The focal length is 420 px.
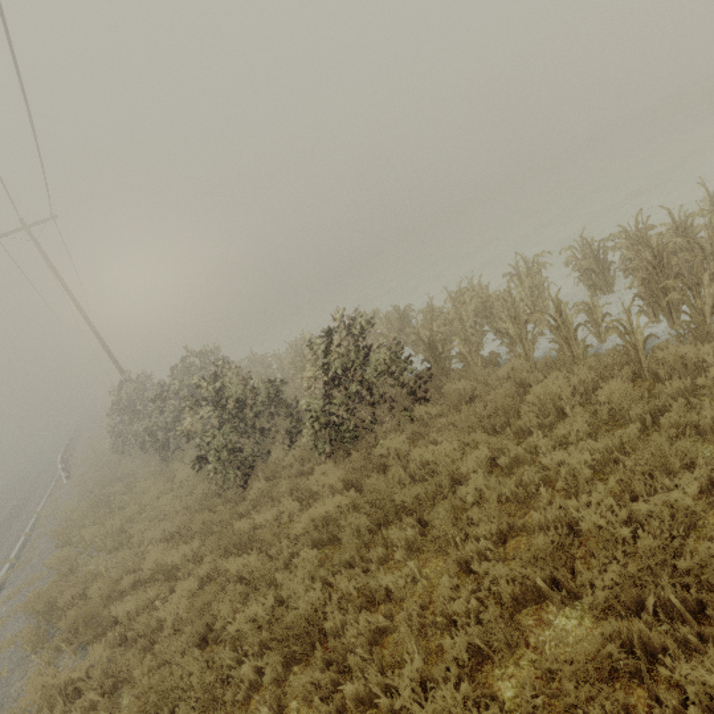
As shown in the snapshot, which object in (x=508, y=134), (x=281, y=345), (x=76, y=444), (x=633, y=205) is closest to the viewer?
(x=633, y=205)

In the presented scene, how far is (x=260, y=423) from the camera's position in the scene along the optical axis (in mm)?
10700

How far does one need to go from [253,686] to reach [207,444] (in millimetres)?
5688

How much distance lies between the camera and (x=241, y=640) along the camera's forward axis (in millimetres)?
5241

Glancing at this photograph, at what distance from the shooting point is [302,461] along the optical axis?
992cm

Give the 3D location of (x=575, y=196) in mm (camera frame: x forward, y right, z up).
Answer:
(29629, 14927, 10859)

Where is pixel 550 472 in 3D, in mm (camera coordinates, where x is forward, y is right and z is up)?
(5335, 2463, -1481)

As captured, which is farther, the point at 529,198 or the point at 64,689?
the point at 529,198

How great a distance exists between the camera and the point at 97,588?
8.42m

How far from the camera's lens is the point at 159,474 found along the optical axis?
1483cm

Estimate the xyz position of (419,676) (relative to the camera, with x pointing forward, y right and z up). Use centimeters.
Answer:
(378, 58, -297)

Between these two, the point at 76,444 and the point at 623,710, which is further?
the point at 76,444

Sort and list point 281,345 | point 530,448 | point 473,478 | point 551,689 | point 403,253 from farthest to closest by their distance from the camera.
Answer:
point 403,253 > point 281,345 > point 530,448 > point 473,478 > point 551,689

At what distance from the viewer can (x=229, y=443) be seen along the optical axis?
1018 cm

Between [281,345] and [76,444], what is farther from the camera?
[76,444]

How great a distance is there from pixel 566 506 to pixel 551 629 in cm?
138

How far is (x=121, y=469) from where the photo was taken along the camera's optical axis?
17.6 meters

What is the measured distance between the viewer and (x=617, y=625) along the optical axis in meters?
3.32

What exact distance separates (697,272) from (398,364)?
477 centimetres

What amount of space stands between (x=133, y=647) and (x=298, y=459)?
15.0 ft
